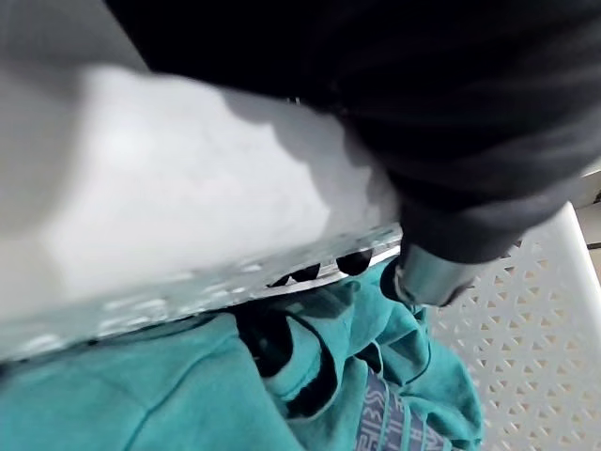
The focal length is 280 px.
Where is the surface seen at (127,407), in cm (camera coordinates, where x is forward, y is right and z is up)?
(9.1, -5.8, -5.5)

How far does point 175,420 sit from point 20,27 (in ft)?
0.371

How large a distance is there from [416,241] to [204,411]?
0.088 meters

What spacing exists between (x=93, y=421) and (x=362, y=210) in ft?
0.342

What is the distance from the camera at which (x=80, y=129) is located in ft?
0.133

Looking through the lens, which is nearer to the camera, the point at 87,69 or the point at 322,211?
the point at 87,69

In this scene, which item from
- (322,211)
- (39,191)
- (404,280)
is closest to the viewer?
(39,191)

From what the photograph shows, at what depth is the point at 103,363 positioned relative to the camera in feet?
0.319

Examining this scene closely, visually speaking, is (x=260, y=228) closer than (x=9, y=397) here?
Yes

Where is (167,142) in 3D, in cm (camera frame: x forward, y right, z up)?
(4.5, -2.2, 1.5)

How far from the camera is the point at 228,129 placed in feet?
0.163

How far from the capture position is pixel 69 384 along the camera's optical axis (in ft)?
0.301

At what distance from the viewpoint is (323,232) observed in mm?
65

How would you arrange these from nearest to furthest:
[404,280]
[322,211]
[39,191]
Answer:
1. [39,191]
2. [322,211]
3. [404,280]

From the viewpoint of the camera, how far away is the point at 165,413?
92mm

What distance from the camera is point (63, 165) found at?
1.50 inches

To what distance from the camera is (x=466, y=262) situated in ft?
0.218

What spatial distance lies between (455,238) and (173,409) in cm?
10.0

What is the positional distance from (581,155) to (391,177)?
3.3 centimetres

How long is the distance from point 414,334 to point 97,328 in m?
0.168

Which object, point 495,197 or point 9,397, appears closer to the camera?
point 495,197

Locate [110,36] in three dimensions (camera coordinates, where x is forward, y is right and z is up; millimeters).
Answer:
(73, -51, 52)

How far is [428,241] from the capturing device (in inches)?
2.62
